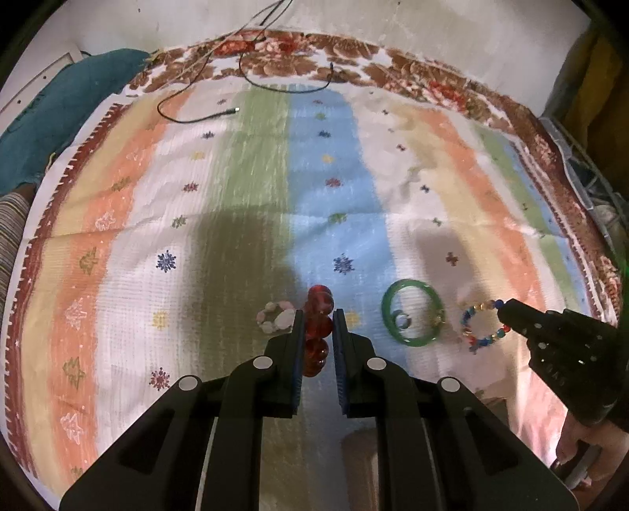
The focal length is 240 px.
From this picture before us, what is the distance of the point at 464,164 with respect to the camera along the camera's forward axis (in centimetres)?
40.0

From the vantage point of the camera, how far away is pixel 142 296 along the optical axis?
0.636ft

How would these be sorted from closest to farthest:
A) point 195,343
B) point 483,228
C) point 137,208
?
point 195,343 → point 137,208 → point 483,228

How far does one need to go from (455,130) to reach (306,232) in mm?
512

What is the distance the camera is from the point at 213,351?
18.8cm

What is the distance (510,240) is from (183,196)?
1.662ft

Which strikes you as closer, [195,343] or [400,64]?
[195,343]

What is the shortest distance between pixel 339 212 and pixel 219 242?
0.14 m

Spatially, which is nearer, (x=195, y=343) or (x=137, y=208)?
(x=195, y=343)

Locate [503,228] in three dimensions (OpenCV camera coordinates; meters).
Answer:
(0.322, -0.054, 0.327)

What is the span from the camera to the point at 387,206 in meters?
0.30

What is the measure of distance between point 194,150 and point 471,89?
3.119ft

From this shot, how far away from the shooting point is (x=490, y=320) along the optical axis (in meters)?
0.24

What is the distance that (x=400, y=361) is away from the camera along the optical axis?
213 mm

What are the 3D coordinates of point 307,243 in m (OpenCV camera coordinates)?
(-0.012, -0.017, 0.258)

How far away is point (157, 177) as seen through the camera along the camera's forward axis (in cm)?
27.0

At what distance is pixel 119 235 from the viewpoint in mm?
219

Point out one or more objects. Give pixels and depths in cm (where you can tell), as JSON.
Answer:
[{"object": "striped patterned cloth", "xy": [235, 196], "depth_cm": 27.3}, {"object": "small silver ring", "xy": [401, 320]}]
